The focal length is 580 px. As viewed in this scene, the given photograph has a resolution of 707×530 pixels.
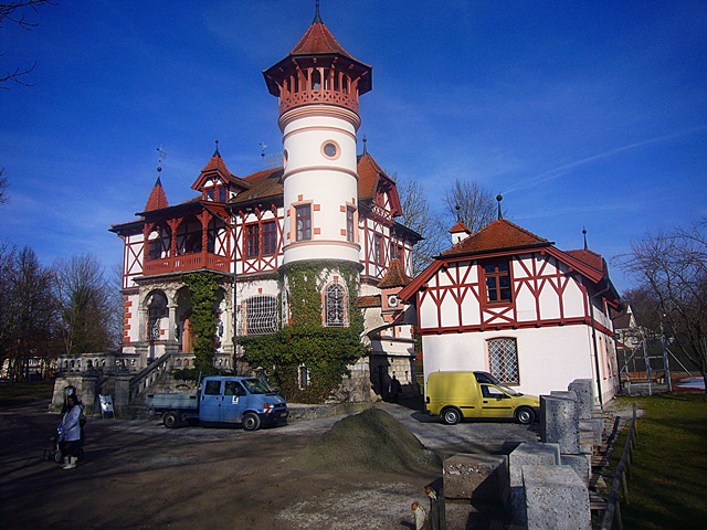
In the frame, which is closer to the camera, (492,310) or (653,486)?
(653,486)

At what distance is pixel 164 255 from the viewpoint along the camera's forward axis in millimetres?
33375

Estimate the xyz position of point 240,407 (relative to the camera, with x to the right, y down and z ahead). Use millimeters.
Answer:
(-3747, 4734, 19078)

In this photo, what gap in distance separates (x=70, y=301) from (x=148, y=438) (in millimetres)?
35737

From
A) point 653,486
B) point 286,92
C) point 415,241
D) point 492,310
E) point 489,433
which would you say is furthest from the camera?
point 415,241

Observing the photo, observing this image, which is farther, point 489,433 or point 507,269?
point 507,269

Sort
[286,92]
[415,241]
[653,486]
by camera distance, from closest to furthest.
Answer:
1. [653,486]
2. [286,92]
3. [415,241]

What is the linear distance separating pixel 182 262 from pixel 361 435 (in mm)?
20374

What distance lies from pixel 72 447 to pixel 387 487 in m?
7.21

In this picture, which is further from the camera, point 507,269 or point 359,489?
point 507,269

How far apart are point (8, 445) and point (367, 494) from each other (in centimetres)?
1193

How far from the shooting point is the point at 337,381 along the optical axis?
25859 mm

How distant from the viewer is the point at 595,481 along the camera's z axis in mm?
9195

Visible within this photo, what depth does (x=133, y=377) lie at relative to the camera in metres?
24.1

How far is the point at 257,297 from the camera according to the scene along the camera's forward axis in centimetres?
2992

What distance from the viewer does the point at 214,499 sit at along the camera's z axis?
961cm

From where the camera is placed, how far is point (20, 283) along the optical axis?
3784 cm

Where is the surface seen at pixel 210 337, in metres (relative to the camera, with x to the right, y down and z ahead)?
(-7.21, 3.65, 29.06)

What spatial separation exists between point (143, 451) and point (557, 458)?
1147 centimetres

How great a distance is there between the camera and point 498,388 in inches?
749

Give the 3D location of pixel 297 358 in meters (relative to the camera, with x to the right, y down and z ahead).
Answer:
(-2.53, 4.23, 26.14)

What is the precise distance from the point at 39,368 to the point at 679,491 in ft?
187

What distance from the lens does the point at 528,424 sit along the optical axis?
18.4 meters
